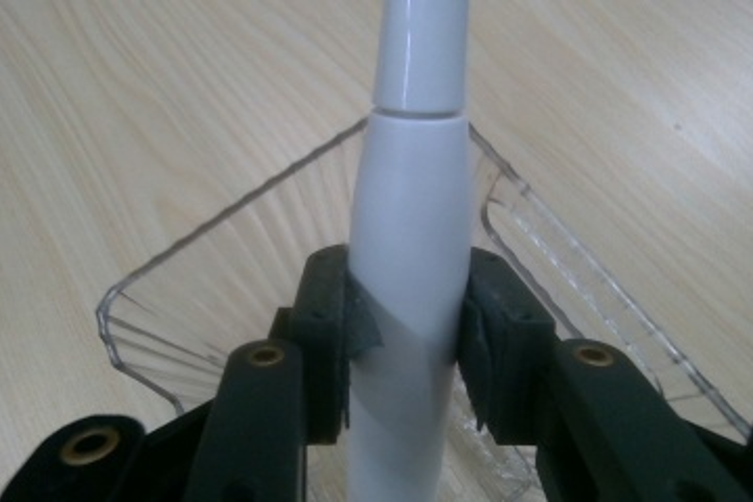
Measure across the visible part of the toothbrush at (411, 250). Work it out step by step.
Actual size ≈ 2.3 cm
Opposite edges: (350, 250), (469, 251)
Apparent size = sqrt((469 - 350)^2 + (251 - 250)^2) = 119 px
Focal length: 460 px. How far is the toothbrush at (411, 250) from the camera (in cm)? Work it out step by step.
Depth = focal length * actual size / apparent size = 460 * 2.3 / 119 = 8.9 cm
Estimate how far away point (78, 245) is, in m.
0.22
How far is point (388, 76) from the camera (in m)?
0.08
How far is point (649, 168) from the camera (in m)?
0.23
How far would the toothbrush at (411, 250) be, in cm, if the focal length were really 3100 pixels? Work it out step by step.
Depth = focal length * actual size / apparent size = 3100 * 2.3 / 119 = 59.9 cm
